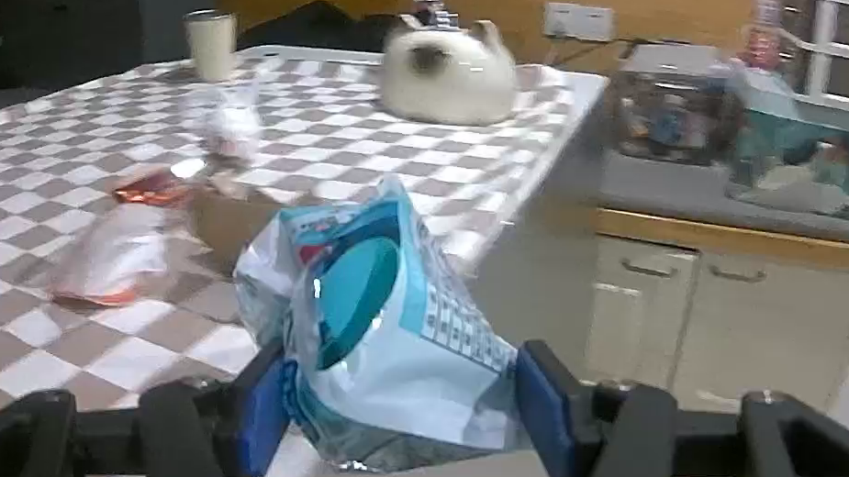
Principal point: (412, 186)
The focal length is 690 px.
Prompt: Report the vector from the camera to the cup as three numbers in cm, with axes x right, y down, z forward.
Response: (-30.1, -23.0, 97.8)

Prompt: Compute the position of the teal lid relative to the camera in cm. Axis convention: x right, y down, z forward.
Response: (-1.0, 1.7, 12.1)

